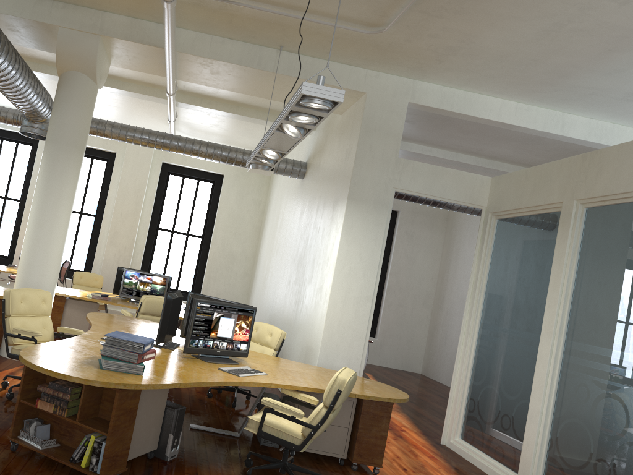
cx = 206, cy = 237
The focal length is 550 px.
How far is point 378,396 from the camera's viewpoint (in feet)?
16.4

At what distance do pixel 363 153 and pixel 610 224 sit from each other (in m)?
2.72

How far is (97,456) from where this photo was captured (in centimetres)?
366

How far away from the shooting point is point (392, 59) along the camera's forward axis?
651 centimetres

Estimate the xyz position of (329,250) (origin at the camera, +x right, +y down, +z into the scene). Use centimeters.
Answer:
(161, 17, 717)

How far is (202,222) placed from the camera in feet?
71.0

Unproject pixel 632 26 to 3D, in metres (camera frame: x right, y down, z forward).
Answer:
(3.80, -1.89, 4.90)

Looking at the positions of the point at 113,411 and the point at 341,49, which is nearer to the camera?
the point at 113,411

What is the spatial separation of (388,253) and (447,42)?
29.1ft

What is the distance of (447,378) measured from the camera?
493 inches

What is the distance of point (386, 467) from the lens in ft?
17.7

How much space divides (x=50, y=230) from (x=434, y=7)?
495 centimetres

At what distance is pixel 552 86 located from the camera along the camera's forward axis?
6.41 meters

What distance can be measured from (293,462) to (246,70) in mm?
4617

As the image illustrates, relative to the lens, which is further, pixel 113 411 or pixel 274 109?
pixel 274 109

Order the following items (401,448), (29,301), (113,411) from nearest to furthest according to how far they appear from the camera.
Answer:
(113,411), (29,301), (401,448)

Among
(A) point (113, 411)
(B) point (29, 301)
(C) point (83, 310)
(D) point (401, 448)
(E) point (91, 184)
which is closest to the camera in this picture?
(A) point (113, 411)

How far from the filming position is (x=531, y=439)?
5.33 meters

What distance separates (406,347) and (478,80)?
8785 mm

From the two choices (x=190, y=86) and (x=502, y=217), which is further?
(x=190, y=86)

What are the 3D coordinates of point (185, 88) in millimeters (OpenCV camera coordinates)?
(-364, -2486, 9130)

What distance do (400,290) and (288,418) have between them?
1064 cm

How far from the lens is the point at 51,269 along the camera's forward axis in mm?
6964
